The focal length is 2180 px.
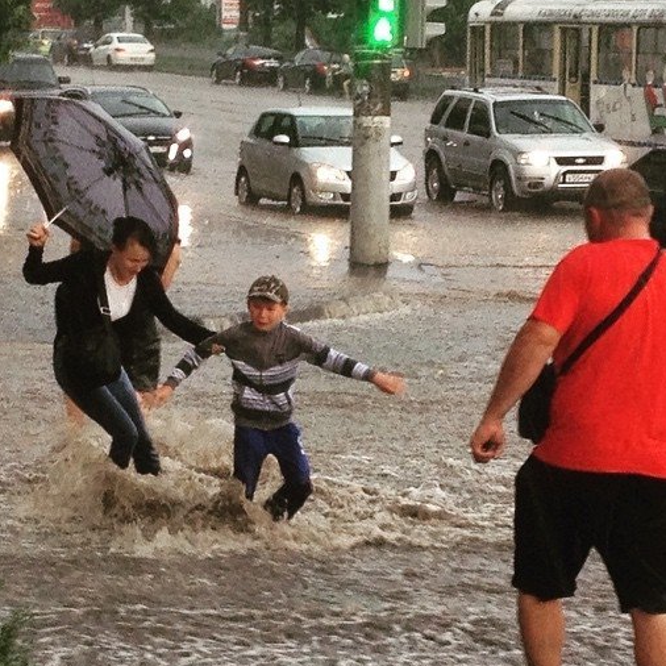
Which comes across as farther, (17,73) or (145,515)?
(17,73)

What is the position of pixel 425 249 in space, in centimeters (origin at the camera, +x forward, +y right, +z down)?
(2488, 106, -95)

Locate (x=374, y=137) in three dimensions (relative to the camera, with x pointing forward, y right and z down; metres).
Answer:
(21.66, 0.41, -1.94)

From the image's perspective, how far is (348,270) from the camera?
22000 mm

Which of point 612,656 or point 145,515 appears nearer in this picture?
point 612,656

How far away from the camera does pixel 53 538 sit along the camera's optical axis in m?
9.26

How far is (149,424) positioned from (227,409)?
2165mm

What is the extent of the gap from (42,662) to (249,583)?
1.54 meters

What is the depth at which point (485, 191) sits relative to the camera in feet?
102

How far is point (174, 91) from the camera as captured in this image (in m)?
69.8

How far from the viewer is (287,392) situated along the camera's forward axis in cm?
901

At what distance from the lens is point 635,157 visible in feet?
112

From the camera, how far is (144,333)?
9673mm

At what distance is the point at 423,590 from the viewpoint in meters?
8.43

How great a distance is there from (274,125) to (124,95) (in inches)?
347

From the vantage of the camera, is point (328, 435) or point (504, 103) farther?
point (504, 103)

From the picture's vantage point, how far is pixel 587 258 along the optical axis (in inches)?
235

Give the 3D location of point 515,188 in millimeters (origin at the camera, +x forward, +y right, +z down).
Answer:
(30041, 2515, -1989)

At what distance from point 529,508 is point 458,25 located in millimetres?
66723

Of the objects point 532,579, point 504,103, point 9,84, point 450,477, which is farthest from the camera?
point 9,84

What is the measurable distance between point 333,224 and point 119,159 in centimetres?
1826

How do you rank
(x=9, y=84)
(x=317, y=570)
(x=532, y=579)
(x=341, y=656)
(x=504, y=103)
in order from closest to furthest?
1. (x=532, y=579)
2. (x=341, y=656)
3. (x=317, y=570)
4. (x=504, y=103)
5. (x=9, y=84)

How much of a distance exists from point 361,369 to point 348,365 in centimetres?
8
